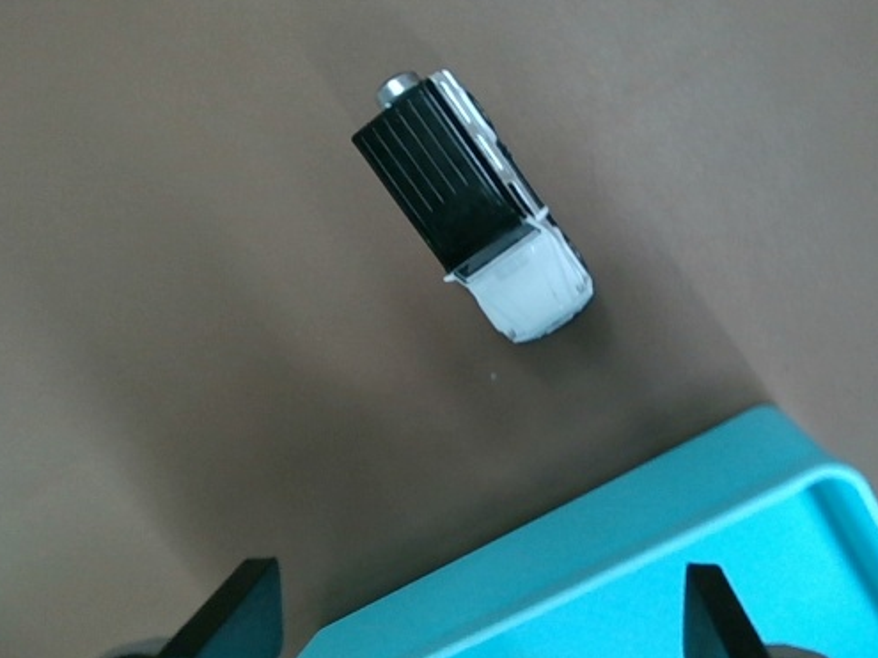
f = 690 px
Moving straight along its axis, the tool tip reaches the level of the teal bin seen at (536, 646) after 21 cm.
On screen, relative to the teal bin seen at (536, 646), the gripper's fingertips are higher.
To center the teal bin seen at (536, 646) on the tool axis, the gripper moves 1 cm right and 15 cm down.
